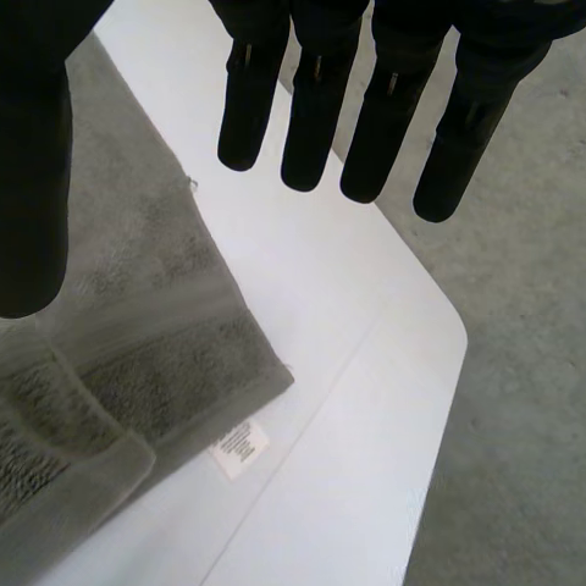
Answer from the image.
Ignore everything else; how wide is the tag seen at (x=239, y=449)? No need to be exact. Reply in plain English.
Answer: I'd estimate 23 millimetres.
